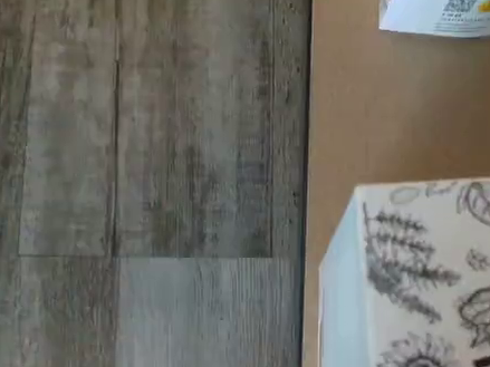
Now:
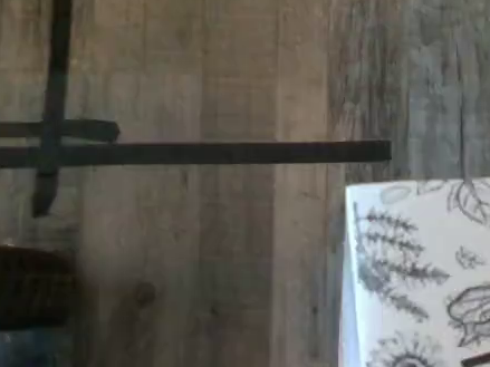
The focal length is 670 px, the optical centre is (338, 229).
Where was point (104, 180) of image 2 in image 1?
out of view
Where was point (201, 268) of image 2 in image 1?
out of view
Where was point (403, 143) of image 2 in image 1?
[19, 114]
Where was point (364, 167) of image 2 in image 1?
out of view
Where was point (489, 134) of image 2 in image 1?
[161, 103]
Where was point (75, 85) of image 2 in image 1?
out of view
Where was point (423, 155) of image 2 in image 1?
[52, 134]
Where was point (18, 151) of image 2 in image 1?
out of view
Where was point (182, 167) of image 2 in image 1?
out of view
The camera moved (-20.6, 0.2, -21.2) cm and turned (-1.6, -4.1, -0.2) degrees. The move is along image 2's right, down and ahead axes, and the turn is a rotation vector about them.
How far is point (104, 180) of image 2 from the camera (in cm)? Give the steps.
Same point in image 1: out of view, so can't triangulate
Depth ≈ 59.1 cm
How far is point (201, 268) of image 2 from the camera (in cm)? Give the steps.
Same point in image 1: out of view, so can't triangulate
Depth ≈ 58.3 cm
